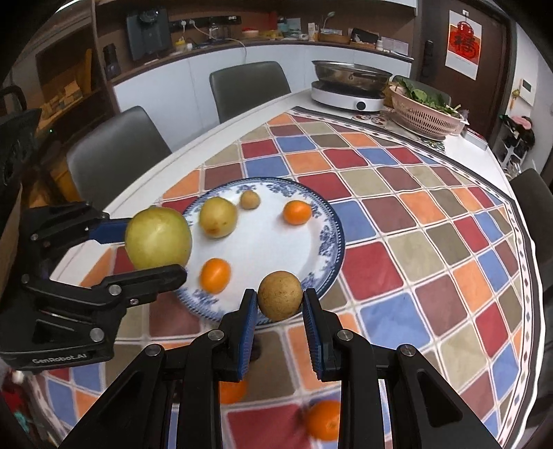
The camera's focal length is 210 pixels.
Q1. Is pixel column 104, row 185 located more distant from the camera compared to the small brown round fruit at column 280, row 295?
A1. Yes

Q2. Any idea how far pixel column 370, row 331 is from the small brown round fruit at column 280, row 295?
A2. It comes to 13.3 cm.

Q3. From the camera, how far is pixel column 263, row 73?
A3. About 68.7 cm.

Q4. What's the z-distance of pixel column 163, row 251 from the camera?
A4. I'd estimate 12.1 cm.

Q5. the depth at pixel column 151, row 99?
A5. Maybe 64.4 cm.

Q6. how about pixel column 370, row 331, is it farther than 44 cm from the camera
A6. No

